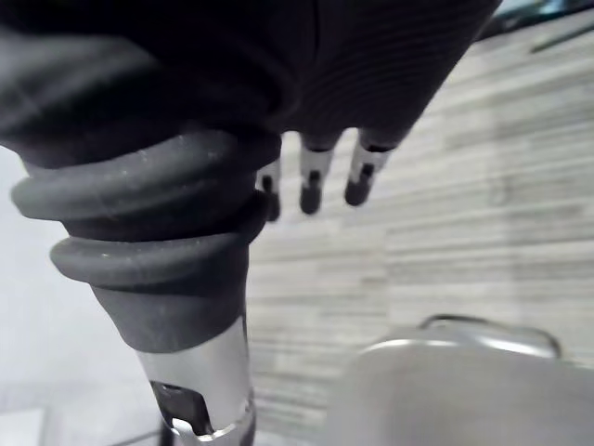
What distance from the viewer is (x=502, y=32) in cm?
59.9

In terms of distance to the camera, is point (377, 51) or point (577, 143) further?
point (577, 143)

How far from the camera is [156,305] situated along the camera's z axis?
0.066m

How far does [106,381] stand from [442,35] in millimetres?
809

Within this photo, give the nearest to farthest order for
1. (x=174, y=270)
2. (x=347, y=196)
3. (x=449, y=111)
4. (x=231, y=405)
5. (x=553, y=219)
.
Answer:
(x=174, y=270)
(x=231, y=405)
(x=347, y=196)
(x=553, y=219)
(x=449, y=111)

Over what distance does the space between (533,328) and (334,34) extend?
59.2cm

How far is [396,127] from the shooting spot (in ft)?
0.320

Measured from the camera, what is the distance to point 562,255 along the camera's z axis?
46.6 centimetres

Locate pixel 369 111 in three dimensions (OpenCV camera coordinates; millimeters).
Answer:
(25, -38, 86)

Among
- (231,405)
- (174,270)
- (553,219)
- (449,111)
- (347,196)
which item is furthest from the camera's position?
(449,111)

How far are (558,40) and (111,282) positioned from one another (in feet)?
2.814

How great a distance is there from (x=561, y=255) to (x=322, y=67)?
0.605 meters

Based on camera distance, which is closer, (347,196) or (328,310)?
(347,196)

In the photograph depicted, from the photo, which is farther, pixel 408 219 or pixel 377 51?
pixel 408 219

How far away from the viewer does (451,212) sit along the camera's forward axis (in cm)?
56.6

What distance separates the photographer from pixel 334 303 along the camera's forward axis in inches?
24.95

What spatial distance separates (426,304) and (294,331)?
0.963 feet

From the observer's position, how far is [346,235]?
0.662m

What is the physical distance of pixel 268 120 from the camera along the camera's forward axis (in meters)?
0.061

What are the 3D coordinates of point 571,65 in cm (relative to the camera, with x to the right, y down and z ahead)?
(54.7, -32.7, 53.1)

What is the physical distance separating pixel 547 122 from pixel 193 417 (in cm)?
73.0

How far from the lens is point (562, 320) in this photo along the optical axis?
44.4cm

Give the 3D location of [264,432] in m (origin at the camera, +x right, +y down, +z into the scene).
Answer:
(-0.054, 0.445, 0.636)
